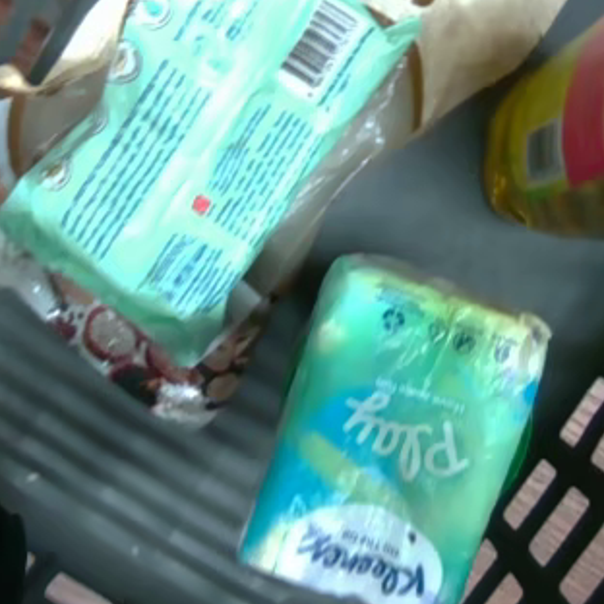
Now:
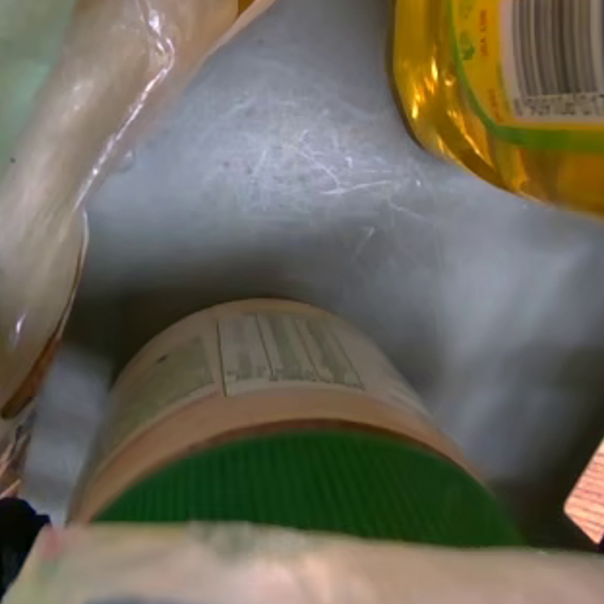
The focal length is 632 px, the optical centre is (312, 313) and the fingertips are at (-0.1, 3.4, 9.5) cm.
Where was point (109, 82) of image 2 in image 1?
[355, 151]
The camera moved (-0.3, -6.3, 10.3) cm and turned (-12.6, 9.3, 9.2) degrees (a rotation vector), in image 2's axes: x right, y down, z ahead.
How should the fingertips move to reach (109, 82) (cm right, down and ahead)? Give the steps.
In image 1: (355, 151)
Lens distortion: small
Without the rotation = (355, 151) rotated by (12.6, -9.3, -9.2) degrees = (210, -7)
Shift in x = 210 - 109 = 101 px
Pixels from centre = 210 - 312 = -102 px
Depth = (focal length * move right - pixels from centre * move ahead) / shift = (632 * (-0.3) - (-102) * 10.3) / 101 = (-189.6 - (-1050.6)) / 101 = 861 / 101 = 8.5 cm
Right of the camera = (x - centre x) * depth / focal length = (109 - 312) * 8.5 / 632 = -2.7 cm
Down from the camera = (y - centre y) * depth / focal length = (82 - 313) * 8.5 / 632 = -3.1 cm
From the fingertips = (right, down, depth) - fingertips = (-2.7, -3.1, 8.5) - (-0.1, 3.4, 9.5) = (-2.6, -6.5, -1.0) cm
Is that point where the fingertips would close? no
